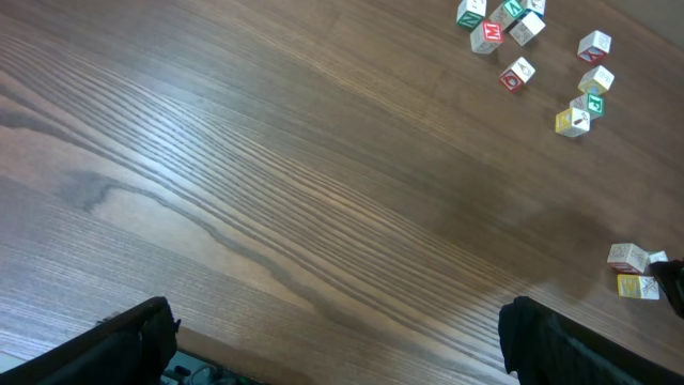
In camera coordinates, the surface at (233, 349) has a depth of 36.7 cm.
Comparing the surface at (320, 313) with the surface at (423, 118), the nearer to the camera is the surface at (320, 313).
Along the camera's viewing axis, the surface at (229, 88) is 42.2 cm out.
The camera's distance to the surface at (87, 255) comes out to 35.7 cm.
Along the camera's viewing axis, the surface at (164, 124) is 39.8 cm out.
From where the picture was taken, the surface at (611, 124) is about 53.2 cm away.
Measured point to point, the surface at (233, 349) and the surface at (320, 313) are 9.8 cm apart.
